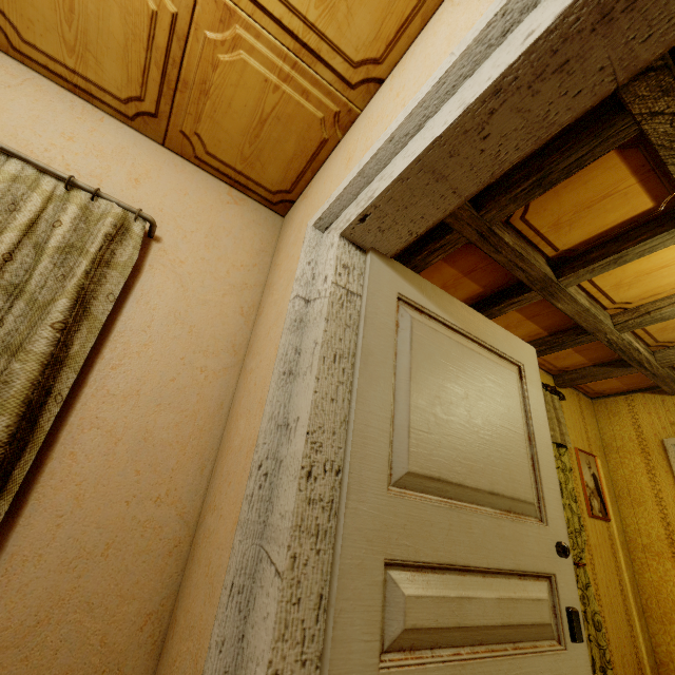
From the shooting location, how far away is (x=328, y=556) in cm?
81

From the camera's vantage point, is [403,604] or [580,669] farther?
[580,669]

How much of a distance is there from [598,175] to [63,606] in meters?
2.90

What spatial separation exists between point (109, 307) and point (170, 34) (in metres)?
1.19

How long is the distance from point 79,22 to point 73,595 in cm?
224

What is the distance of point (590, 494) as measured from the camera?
333cm

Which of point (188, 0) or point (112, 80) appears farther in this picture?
point (112, 80)

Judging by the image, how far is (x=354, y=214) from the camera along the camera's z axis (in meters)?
1.18

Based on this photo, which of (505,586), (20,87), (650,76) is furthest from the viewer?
(20,87)

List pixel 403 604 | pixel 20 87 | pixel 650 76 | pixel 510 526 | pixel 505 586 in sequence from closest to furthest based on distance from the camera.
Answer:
1. pixel 403 604
2. pixel 505 586
3. pixel 510 526
4. pixel 650 76
5. pixel 20 87

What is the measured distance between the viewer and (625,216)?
193 centimetres

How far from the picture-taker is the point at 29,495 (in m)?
1.15

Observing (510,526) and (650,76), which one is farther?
(650,76)

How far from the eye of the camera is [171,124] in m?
1.79

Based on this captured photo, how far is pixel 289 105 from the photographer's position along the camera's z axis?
163 cm

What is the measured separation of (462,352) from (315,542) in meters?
0.91

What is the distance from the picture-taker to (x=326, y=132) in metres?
1.72

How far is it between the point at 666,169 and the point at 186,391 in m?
2.44

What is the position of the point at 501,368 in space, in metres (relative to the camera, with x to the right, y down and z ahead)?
(0.73, 0.14, 1.51)

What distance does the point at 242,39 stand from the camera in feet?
4.68

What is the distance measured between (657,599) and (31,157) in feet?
18.2

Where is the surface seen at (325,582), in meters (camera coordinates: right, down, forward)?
(-0.03, 0.57, 0.79)

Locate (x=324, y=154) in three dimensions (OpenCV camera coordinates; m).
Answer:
(-0.07, -0.99, 1.83)
